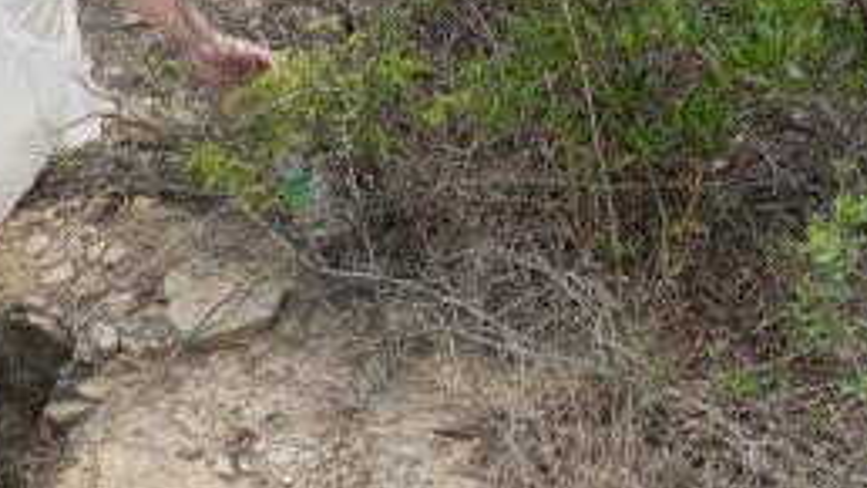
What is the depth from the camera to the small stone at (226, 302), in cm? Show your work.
Opposite edges: (162, 289), (290, 290)
Real span parallel to the image plane ~ 20.6 cm
Span in the image = sqrt((290 - 162)**2 + (290 - 289)**2) = 128 px
Focal length ~ 1660 px
Depth = focal length * real span / span in the image = 1660 * 20.6 / 128 = 267.2 cm
